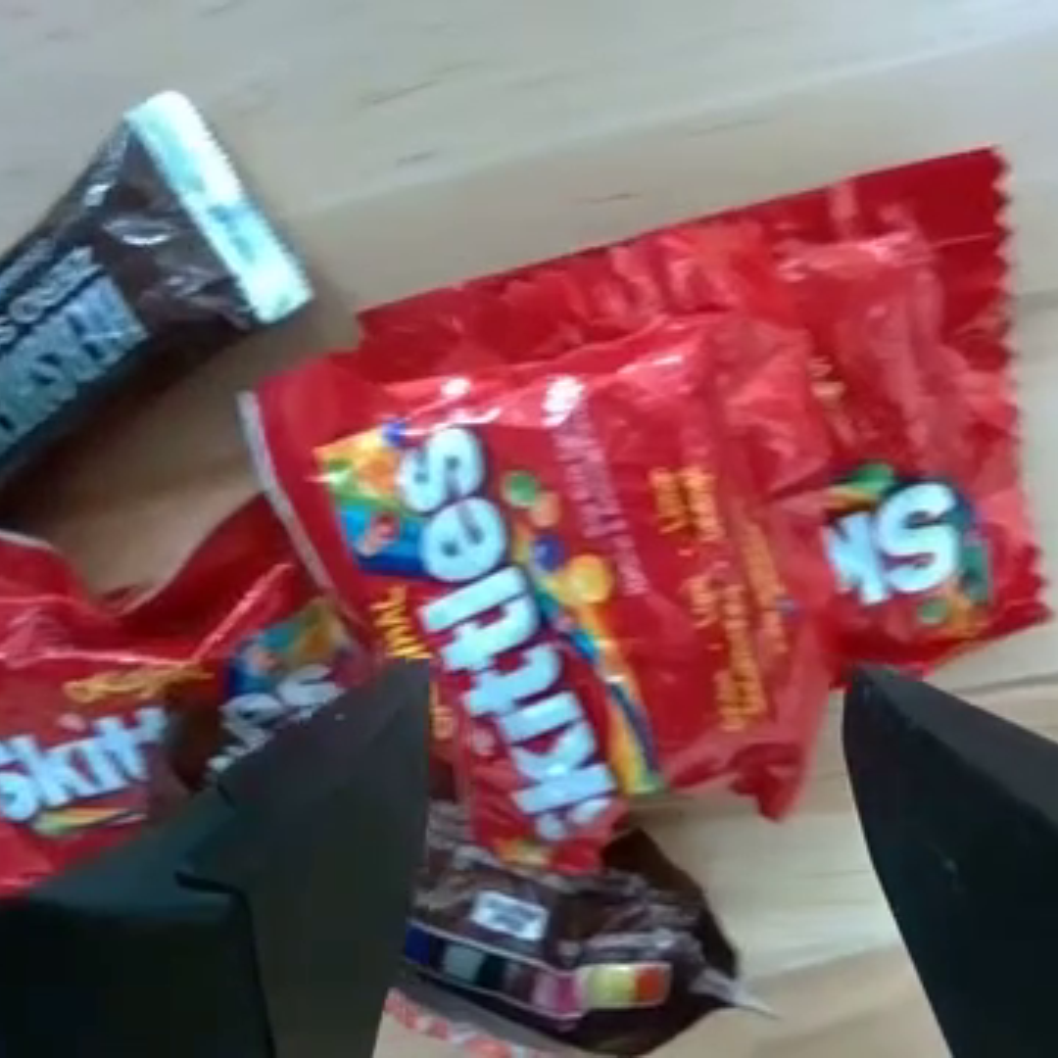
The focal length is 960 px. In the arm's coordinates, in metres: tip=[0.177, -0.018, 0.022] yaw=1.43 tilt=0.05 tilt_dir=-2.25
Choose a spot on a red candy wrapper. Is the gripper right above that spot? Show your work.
Red candy wrapper: at (72, 665)
Going straight down, the gripper lands at: (641, 685)
Gap right in the picture: about -0.079 m
Gap up in the picture: about -0.006 m (as if seen from straight overhead; perspective puts the point's pixel above the landing spot)
Picture right, in the arm's axes = (cos(yaw), sin(yaw)) = (cos(1.43), sin(1.43)) = (0.140, 0.990)
Picture up, in the arm's axes = (-sin(yaw), cos(yaw)) = (-0.990, 0.140)
Move = gap right * picture right + gap up * picture up = -0.079 * (0.140, 0.990) + (-0.006) * (-0.990, 0.140) = (-0.005, -0.079) m
Target = tip + move = (0.177, -0.018) + (-0.005, -0.079) = (0.172, -0.097) m
Distance to move = sqrt((-0.005)^2 + (-0.079)^2) = 0.079 m
Lined up (within 0.02 m)? 0.079 >= 0.02, so no
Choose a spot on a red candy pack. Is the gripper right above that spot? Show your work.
Red candy pack: at (551, 545)
Going straight down, the gripper lands at: (641, 685)
Gap right in the picture: about -0.011 m
Gap up in the picture: about 0.016 m
Picture right, in the arm's axes = (cos(yaw), sin(yaw)) = (cos(1.43), sin(1.43)) = (0.140, 0.990)
Picture up, in the arm's axes = (-sin(yaw), cos(yaw)) = (-0.990, 0.140)
Move = gap right * picture right + gap up * picture up = -0.011 * (0.140, 0.990) + 0.016 * (-0.990, 0.140) = (-0.017, -0.009) m
Target = tip + move = (0.177, -0.018) + (-0.017, -0.009) = (0.160, -0.027) m
Distance to move = sqrt((-0.017)^2 + (-0.009)^2) = 0.019 m
Lined up (within 0.02 m)? 0.019 < 0.02, so yes
